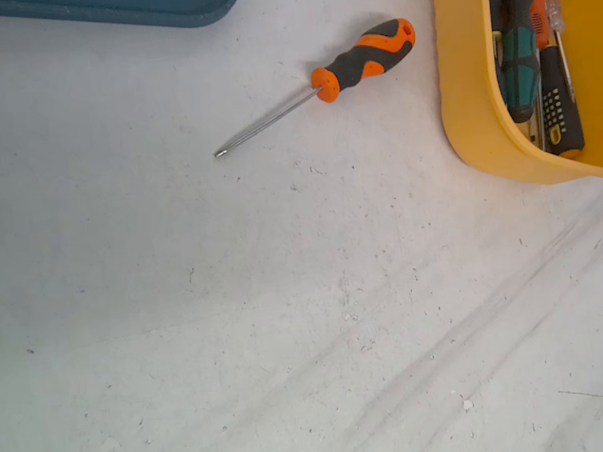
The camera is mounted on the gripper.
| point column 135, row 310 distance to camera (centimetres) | 21 |
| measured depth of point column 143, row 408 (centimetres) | 21 |
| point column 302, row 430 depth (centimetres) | 23 |
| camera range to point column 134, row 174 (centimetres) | 22 |
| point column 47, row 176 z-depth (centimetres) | 21 |
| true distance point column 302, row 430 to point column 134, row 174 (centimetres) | 15 |
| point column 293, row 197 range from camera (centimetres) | 25 |
